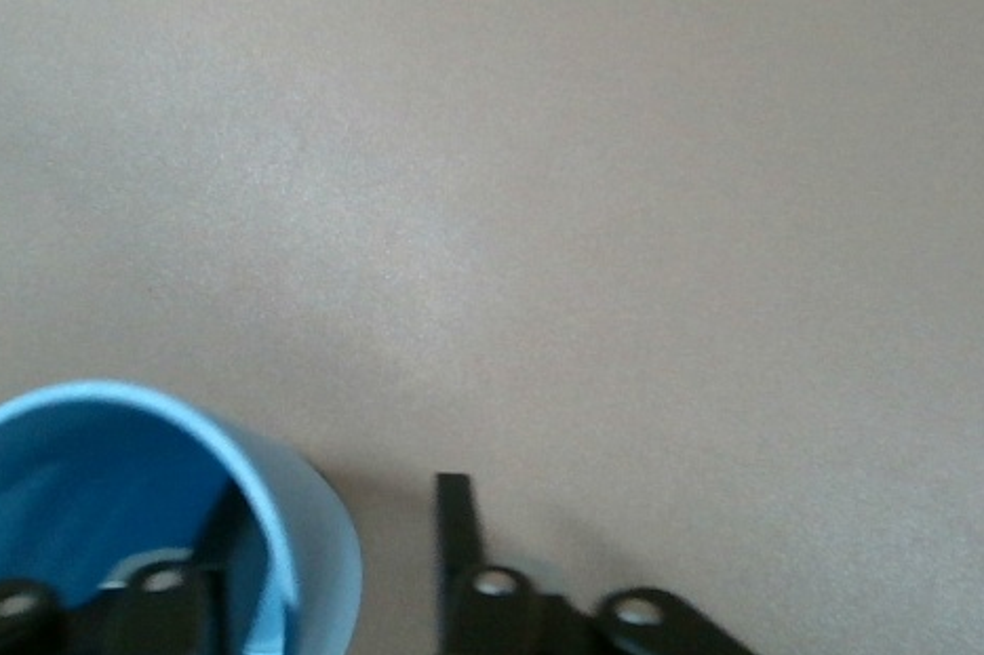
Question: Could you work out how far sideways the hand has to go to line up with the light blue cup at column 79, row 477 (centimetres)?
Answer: Should be 5.9 centimetres to the left.

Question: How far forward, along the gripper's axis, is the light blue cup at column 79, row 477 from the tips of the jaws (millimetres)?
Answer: Roughly 11 millimetres ahead of the tips.

